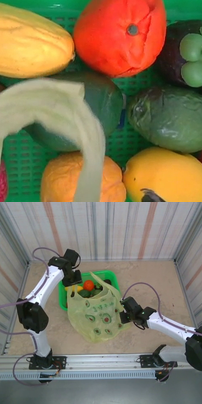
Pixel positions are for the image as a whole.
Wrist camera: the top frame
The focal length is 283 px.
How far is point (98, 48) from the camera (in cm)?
21.2
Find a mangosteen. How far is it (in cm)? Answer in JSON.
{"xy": [192, 51], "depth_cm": 21.9}
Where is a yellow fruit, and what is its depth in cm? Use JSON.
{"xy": [167, 182], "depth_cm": 23.7}
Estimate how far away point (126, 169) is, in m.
0.25
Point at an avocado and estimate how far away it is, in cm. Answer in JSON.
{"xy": [171, 117], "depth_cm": 22.8}
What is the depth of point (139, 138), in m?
0.28
